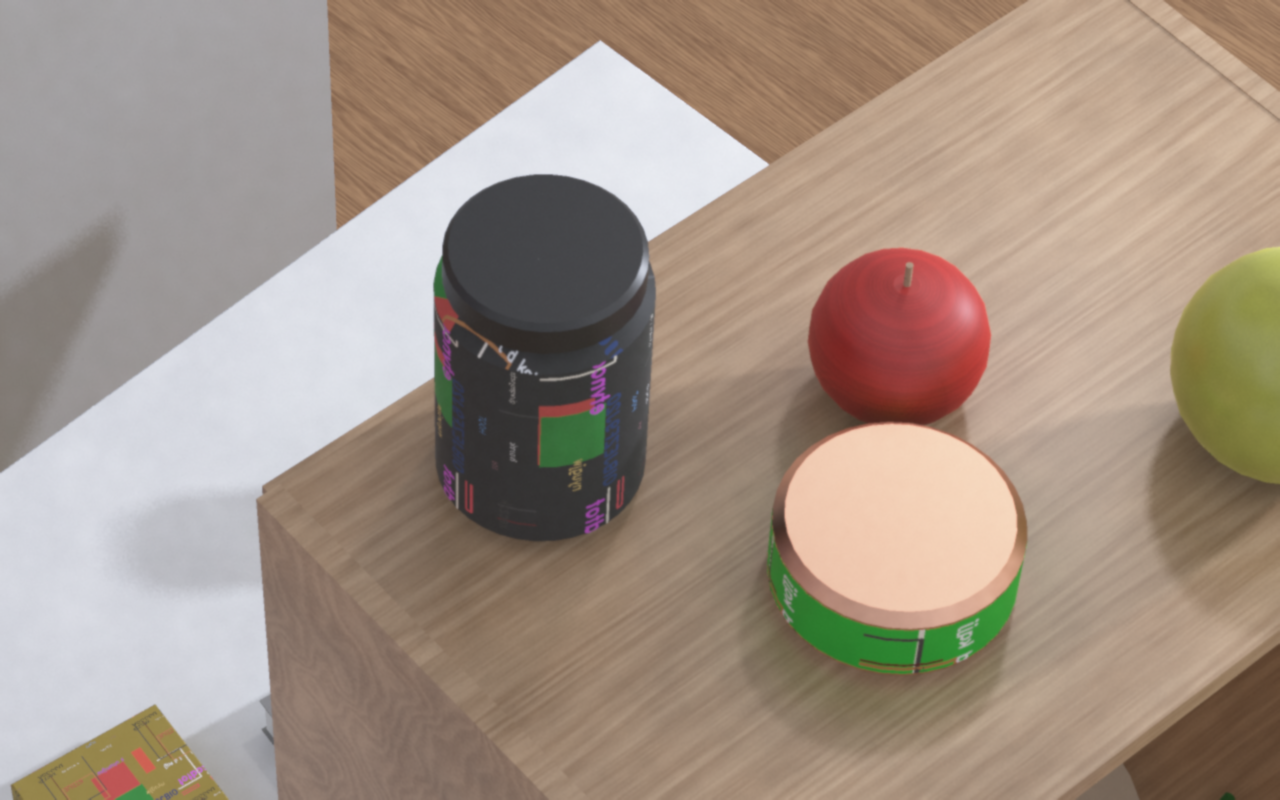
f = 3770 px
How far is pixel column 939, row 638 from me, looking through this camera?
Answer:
1.23 meters.
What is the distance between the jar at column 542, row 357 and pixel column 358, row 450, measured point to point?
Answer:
0.12 meters.
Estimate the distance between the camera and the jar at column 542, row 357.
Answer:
1.20 meters.
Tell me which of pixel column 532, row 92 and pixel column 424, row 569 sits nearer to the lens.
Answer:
Pixel column 424, row 569.
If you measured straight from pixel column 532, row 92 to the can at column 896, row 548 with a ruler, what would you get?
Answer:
0.89 meters.
